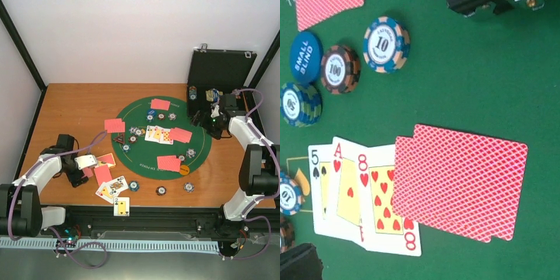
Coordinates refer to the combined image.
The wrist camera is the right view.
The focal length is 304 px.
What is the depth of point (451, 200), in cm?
21.4
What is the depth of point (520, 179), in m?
0.188
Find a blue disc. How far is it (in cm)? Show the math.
Pixel: (306, 56)
Edges: (306, 31), (306, 85)
Span in pixels = 85 - 31 = 54 px
Real span: about 5.0 cm
Distance from the camera = focal length * real span / span in pixels = 304 * 5.0 / 54 = 28.1 cm
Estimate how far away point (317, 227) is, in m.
0.300
